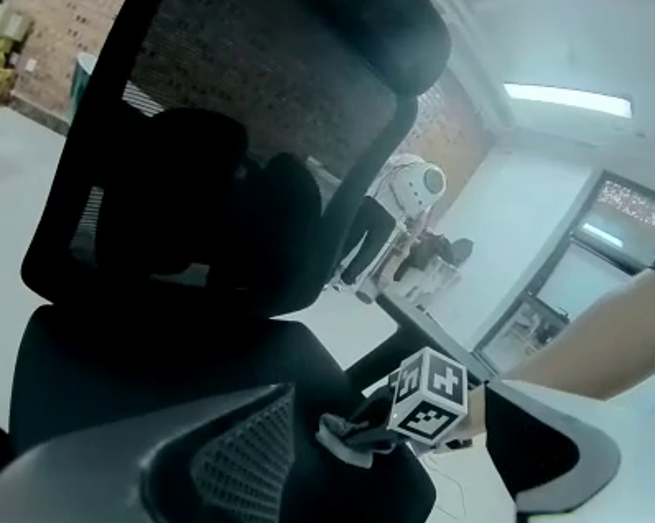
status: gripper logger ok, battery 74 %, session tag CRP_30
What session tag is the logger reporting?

The session tag is CRP_30.

What's the z-distance of the spot at (x=346, y=155) from the camera, in meters? A rough figure will do. Number only.

0.4

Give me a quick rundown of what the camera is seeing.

It's an indoor room, seen tilted, with a black mesh-backed office chair up close. A bare arm reaches in from the right, near a white cube with black square marker patterns. Behind are a patterned brownish surface, pale walls, a glass window or door and a lit ceiling panel.

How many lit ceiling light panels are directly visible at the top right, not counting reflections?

There is one lit panel on the ceiling there.

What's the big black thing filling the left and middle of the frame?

A black office chair with a mesh back.

